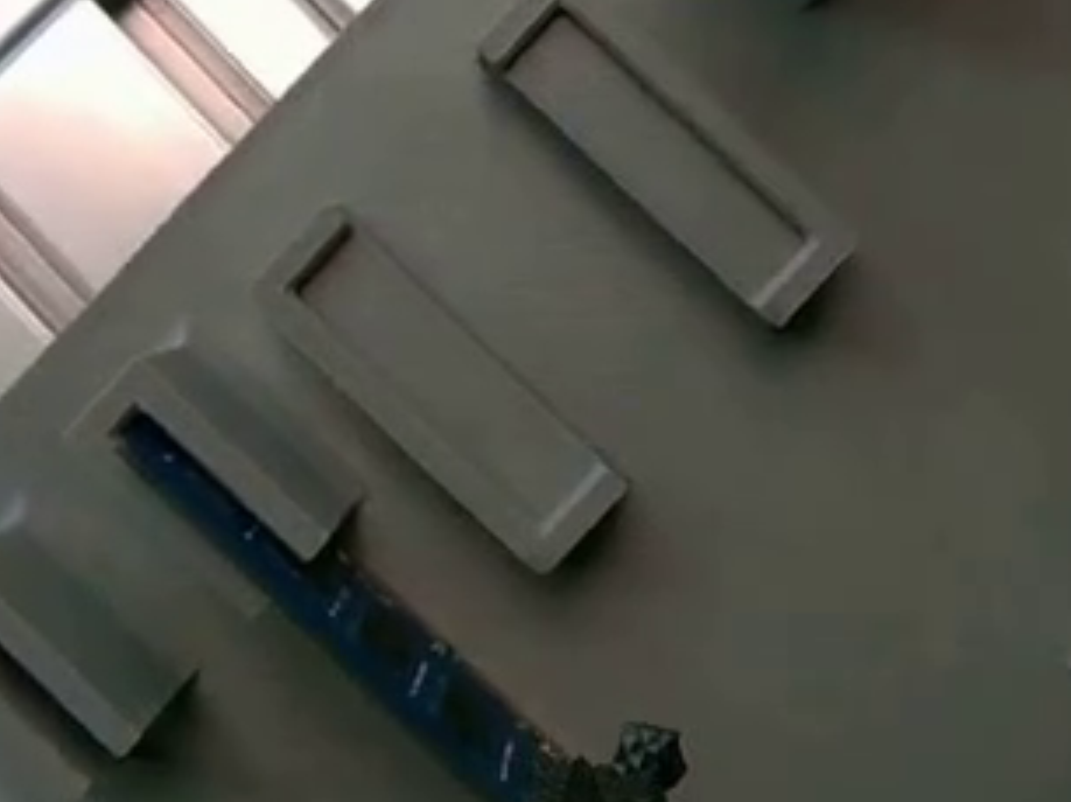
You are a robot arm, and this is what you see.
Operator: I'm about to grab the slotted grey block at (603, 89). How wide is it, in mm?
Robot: 18 mm.
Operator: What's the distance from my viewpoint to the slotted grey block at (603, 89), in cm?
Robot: 19.6 cm.
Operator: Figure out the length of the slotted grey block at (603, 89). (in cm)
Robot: 5.7 cm.
